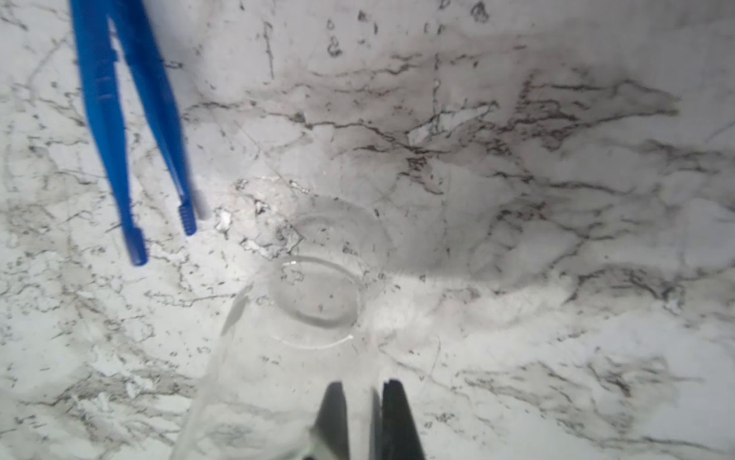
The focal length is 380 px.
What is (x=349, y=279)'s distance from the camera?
0.423 feet

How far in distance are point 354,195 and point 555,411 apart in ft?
0.344

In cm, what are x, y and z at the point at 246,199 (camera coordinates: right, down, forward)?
(-4.0, -0.9, 11.9)

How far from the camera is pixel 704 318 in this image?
122 millimetres

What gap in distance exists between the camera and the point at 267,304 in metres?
0.135

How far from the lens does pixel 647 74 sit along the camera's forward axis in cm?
9.3

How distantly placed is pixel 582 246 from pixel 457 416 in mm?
77

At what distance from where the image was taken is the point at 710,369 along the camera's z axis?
130 millimetres

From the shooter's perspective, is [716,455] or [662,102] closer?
[662,102]

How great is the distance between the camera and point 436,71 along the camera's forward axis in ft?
0.320

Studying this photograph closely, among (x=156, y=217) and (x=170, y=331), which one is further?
(x=170, y=331)

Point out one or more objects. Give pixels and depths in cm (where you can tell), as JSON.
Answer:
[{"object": "blue tweezers", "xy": [99, 76], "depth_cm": 8.6}, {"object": "small clear glass vessel", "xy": [298, 301]}]

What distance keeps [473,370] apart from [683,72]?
0.104 meters

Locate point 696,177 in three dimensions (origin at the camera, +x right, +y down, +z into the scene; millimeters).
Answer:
(88, -14, 103)

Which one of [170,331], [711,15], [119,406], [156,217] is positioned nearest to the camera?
[711,15]

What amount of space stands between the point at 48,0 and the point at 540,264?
162 mm

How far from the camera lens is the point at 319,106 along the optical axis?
10.4 cm

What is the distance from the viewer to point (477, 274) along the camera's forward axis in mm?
123
